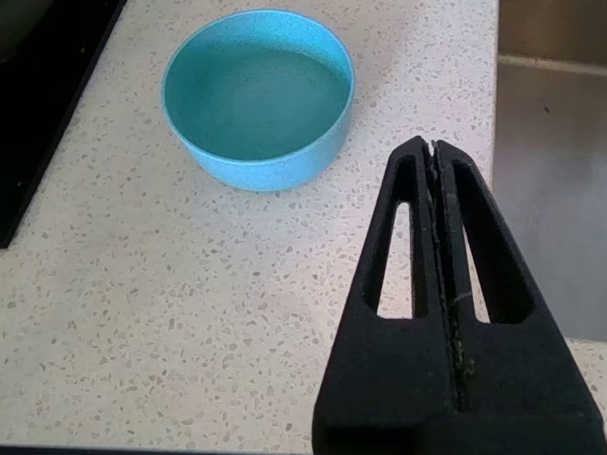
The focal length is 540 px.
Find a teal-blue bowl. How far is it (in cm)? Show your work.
Pixel: (259, 98)
Edges: (161, 100), (352, 100)
Size in the image = 352 − 161 = 191 px
Actual size ≈ 12.4 cm
Depth = focal length × actual size ÷ size in the image = 540 × 12.4 ÷ 191 = 35.1 cm
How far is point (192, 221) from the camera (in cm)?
35.2
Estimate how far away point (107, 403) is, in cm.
30.2
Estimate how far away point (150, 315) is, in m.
0.324
